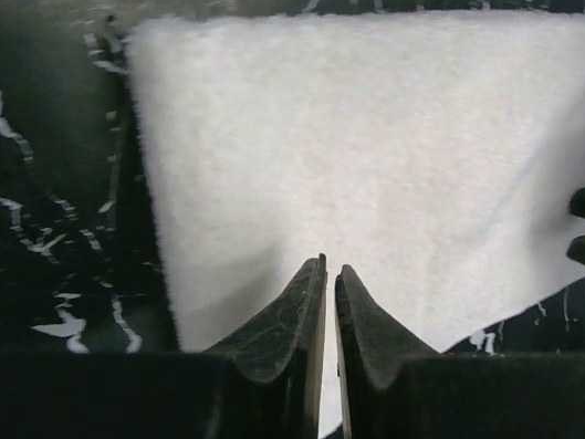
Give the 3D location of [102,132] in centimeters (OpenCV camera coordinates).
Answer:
(-5.6, -2.6, 14.8)

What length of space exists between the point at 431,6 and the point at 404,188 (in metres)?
0.08

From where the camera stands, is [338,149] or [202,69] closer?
[202,69]

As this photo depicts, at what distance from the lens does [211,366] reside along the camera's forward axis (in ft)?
0.13

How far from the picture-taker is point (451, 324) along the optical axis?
0.789 feet

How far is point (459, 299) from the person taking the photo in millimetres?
238

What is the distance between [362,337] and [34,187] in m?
0.11

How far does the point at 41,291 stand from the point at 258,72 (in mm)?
95

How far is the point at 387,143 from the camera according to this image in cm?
18.6

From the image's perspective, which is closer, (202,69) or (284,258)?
(202,69)

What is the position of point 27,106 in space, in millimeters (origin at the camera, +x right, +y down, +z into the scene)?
(-73, -31, 137)

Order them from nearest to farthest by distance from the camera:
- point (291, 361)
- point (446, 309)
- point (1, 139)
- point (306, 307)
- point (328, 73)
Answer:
point (291, 361) → point (306, 307) → point (1, 139) → point (328, 73) → point (446, 309)

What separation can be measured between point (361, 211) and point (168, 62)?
0.293 ft

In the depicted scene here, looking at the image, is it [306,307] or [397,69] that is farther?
[397,69]

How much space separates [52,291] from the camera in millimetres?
154

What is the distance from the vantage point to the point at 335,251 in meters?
0.19

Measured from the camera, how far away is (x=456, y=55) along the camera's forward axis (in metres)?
0.19

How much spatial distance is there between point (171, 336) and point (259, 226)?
0.05 meters

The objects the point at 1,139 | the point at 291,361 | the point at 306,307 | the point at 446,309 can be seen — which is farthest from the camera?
the point at 446,309

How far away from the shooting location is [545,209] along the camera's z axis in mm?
253

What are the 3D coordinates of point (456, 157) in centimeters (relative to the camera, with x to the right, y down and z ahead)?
(7.2, -2.7, 20.4)

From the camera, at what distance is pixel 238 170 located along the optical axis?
15.7cm

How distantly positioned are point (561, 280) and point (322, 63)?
0.722 feet
